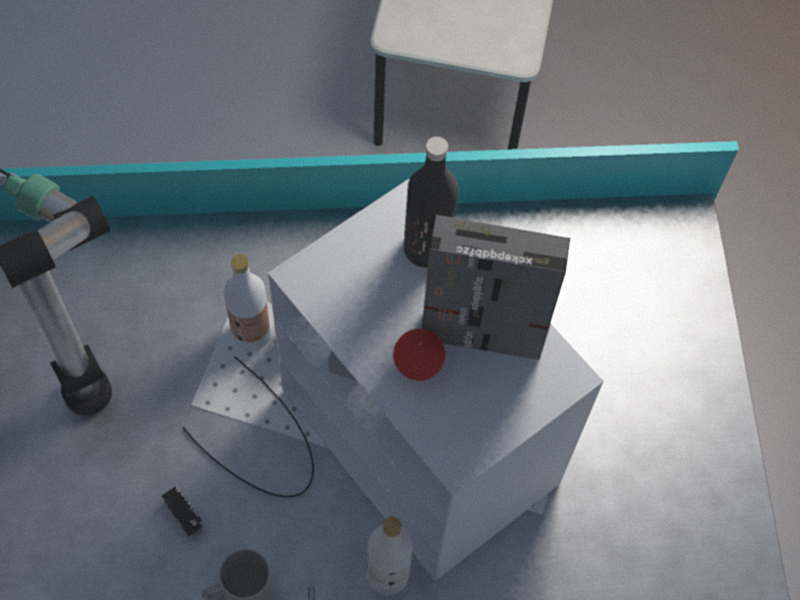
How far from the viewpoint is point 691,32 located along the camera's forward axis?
4.095 metres

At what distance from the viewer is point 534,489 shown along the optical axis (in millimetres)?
2409

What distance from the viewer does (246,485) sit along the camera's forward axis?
252.3 cm

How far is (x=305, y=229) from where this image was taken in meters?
2.765

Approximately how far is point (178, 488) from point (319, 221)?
2.070 feet

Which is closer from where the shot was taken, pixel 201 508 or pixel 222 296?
pixel 201 508

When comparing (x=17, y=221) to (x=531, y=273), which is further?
(x=17, y=221)

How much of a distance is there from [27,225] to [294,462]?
74.6 cm

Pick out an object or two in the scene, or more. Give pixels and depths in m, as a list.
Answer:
- mug (243, 577): 2.443 m

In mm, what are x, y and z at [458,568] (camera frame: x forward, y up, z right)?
(2467, -487, 106)

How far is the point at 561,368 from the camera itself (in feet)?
6.898

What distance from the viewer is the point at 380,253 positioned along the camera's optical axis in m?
2.181

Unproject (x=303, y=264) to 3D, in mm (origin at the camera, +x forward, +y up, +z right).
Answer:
(2168, 57, -154)

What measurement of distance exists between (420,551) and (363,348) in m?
0.535

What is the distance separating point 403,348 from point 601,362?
0.732 meters

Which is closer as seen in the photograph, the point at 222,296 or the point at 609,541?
the point at 609,541

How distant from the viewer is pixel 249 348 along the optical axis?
8.625 ft

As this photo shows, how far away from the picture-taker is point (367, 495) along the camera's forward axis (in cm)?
251.4
